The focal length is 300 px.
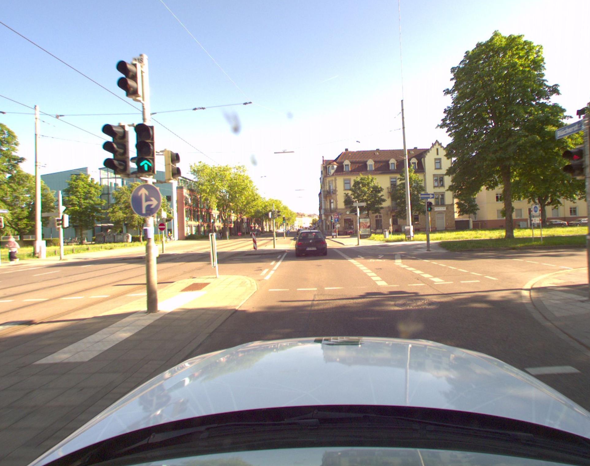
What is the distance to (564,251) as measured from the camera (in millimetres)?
12349

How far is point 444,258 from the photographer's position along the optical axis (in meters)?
12.0

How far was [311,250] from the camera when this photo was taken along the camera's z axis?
15.1 m

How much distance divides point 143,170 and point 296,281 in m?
62.4

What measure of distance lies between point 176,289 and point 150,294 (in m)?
0.55

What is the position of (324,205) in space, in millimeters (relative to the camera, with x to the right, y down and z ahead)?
(7487, -6530, 72070)

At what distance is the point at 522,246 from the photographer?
14820mm

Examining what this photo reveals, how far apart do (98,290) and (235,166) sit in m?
66.0

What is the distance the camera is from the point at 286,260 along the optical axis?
47.6 ft

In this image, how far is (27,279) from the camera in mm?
12604

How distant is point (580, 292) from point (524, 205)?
61.0 meters

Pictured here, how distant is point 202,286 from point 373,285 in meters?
4.49

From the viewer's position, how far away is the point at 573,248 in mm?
13832

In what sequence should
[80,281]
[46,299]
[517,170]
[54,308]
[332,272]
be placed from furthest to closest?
[517,170], [80,281], [332,272], [46,299], [54,308]

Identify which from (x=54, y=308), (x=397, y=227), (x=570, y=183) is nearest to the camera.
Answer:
(x=54, y=308)

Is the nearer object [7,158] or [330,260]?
[330,260]

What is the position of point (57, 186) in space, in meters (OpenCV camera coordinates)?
(-44.52, -8.86, 63.42)

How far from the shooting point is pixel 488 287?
248 inches

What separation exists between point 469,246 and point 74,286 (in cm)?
1709

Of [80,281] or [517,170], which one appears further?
[517,170]

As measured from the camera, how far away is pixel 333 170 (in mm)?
57026

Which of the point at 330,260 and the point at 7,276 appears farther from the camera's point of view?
the point at 7,276

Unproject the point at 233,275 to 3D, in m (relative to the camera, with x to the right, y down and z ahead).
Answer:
(-1.93, 1.35, 10.26)
